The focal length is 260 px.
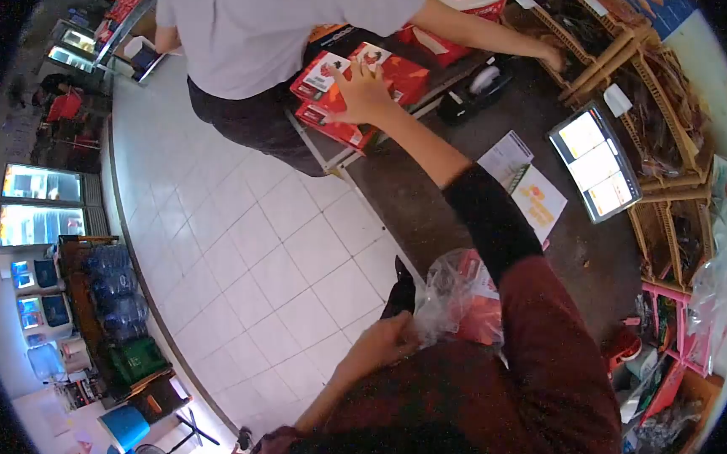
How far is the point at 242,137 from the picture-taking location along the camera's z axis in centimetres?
65.7

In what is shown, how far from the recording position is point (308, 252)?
142.7 cm

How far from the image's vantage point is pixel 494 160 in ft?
1.590

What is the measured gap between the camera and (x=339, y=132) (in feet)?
1.618

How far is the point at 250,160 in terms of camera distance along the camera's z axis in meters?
1.497

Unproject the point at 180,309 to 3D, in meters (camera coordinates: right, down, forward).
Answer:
(-1.496, 0.661, 1.636)

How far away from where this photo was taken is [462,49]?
43.6 cm

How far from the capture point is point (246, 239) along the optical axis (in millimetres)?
1506

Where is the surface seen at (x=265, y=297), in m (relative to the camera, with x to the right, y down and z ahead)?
(-0.600, 0.429, 1.466)

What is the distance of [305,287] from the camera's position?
56.12 inches

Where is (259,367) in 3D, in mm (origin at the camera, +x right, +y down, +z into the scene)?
(-698, 932, 1438)

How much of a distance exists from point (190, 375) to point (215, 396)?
11.34 inches

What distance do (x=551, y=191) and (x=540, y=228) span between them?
0.078 meters

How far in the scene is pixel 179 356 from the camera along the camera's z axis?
1643 mm
